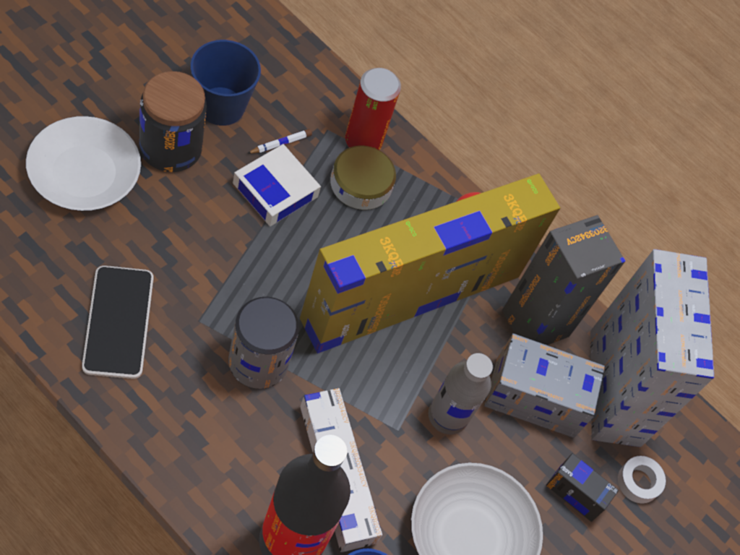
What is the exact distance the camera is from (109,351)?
57.88 inches

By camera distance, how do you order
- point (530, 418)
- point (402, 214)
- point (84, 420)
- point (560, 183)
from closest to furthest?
point (84, 420), point (530, 418), point (402, 214), point (560, 183)

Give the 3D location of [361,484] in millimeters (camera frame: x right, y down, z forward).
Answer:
(-10, 240, 1416)

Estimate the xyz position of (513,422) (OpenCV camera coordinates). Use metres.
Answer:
(0.180, 0.181, 1.530)

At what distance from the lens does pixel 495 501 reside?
1.466m

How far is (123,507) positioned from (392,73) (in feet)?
3.015

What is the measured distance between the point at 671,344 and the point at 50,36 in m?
0.932

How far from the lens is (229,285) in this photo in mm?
1550

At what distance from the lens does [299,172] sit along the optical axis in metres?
1.615

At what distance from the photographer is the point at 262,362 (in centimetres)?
141.7

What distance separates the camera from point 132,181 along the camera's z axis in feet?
5.147

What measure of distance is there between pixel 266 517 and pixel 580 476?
38.5cm

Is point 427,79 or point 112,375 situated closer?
point 112,375

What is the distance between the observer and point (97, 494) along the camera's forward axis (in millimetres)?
2060

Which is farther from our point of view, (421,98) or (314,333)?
(421,98)

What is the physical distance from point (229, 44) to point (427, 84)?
102.5 centimetres

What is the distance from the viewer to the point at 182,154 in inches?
62.03
